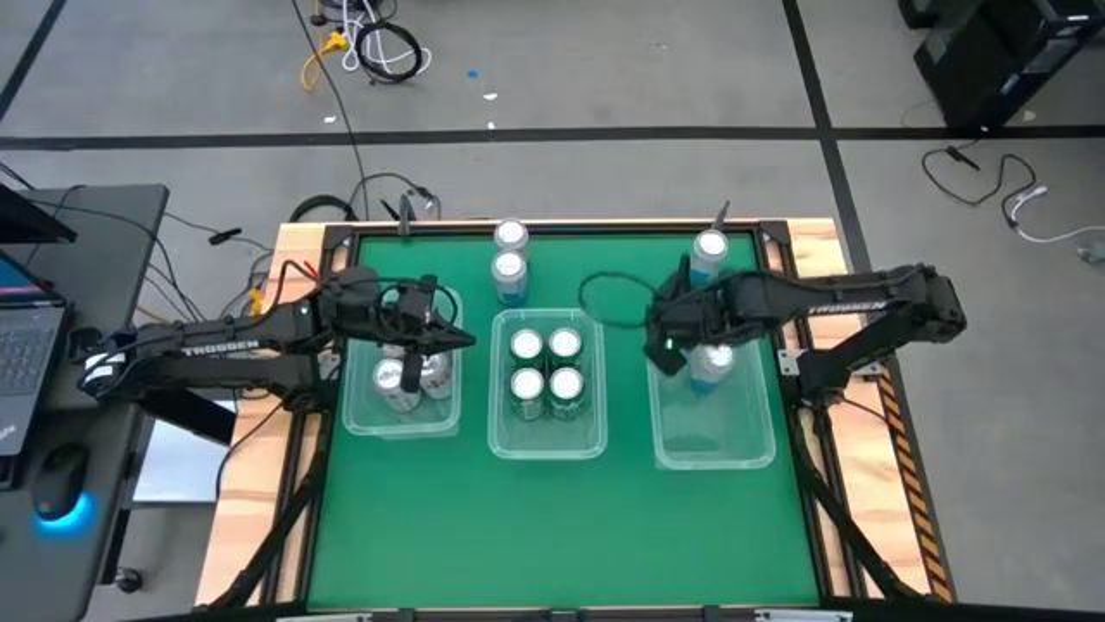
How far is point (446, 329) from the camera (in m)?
0.851
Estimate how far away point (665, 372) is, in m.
0.809
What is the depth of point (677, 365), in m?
0.806
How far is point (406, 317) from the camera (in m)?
0.776
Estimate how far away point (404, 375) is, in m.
0.776
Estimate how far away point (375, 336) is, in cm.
81.3
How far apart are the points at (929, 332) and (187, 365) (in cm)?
99.8
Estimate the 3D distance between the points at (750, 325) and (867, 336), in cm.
27.8
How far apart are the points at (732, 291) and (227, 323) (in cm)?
66.4
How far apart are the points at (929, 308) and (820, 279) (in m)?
0.129
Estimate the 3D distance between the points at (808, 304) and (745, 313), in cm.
7.7
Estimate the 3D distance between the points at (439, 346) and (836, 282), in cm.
55.7
